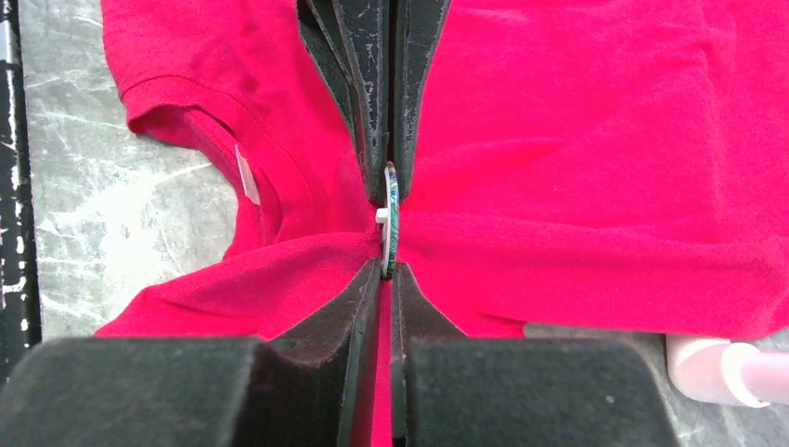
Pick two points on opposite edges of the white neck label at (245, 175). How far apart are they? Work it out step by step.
Actual size ≈ 3.7 cm
Opposite edges: (235, 144), (255, 204)
Size in the image = sqrt((255 - 235)^2 + (204 - 144)^2) = 63 px
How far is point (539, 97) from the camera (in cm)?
30.7
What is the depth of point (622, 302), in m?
0.226
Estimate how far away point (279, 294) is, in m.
0.189
